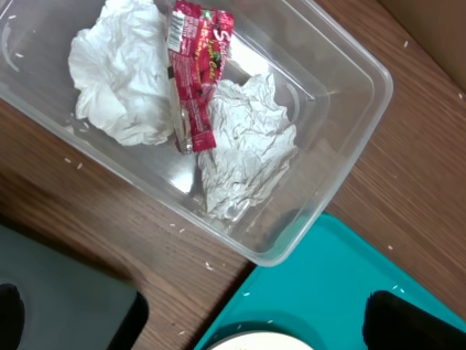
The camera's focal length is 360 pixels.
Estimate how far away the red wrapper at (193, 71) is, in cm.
33.0
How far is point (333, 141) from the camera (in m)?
0.32
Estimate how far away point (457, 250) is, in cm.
44.3
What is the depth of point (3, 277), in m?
0.34
